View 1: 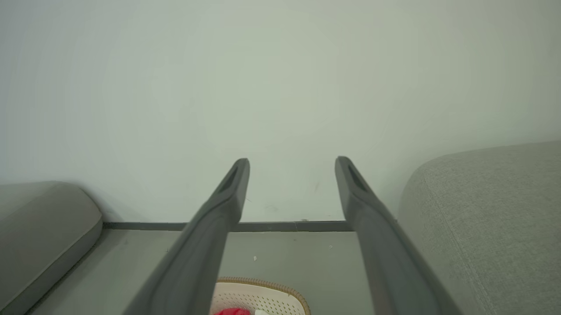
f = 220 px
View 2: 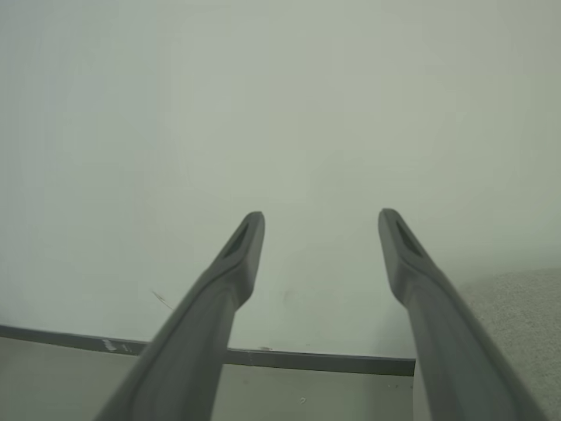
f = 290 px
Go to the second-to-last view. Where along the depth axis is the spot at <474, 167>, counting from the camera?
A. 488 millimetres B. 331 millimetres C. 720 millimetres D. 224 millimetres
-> B. 331 millimetres
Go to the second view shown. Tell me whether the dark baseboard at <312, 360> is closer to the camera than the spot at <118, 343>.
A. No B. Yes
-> B. Yes
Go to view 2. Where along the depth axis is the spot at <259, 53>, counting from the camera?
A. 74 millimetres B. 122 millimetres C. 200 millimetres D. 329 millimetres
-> D. 329 millimetres
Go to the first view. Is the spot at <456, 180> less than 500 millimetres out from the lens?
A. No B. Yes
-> B. Yes
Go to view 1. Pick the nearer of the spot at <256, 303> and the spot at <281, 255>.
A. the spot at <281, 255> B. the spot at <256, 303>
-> B. the spot at <256, 303>
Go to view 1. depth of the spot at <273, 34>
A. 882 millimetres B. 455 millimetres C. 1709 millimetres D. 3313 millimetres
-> B. 455 millimetres
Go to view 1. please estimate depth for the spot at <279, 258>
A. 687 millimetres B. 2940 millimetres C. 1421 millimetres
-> A. 687 millimetres
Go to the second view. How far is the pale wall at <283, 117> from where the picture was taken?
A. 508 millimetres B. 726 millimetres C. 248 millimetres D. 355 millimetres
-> D. 355 millimetres
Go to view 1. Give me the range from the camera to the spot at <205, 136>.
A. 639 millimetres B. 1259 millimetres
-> A. 639 millimetres
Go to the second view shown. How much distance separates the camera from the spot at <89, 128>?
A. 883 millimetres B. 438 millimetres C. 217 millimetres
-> B. 438 millimetres
